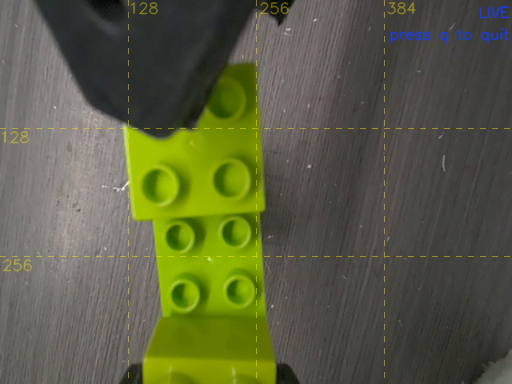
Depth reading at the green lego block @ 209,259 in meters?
0.096 m.

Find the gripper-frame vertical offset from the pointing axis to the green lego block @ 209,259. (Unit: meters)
Up by 0.028 m.

